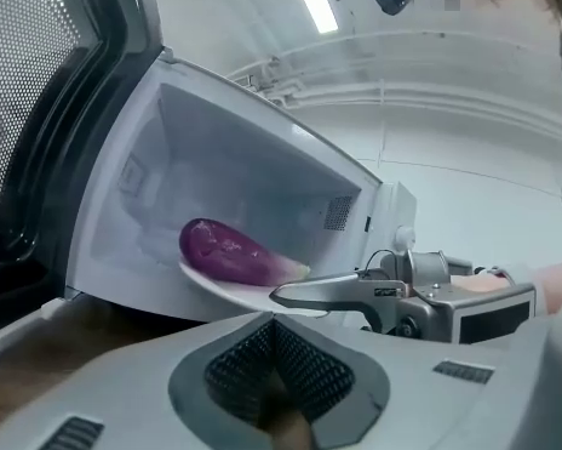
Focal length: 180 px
The camera depth at the surface at column 374, row 147 is 2.0 m.
For the eggplant @ column 223, row 249 versus the surface at column 343, row 90, the deeper object is the surface at column 343, row 90.
Out of the surface at column 271, row 53 and the surface at column 120, row 258, closest to the camera is the surface at column 120, row 258.
The z-distance from the camera to the surface at column 399, row 135 is 1.9 m.
Taking depth into account, the surface at column 426, row 172 and the eggplant @ column 223, row 249 are 2.3 m apart.
Of the surface at column 426, row 172 and the surface at column 302, row 198, the one with the larger depth is the surface at column 426, row 172.
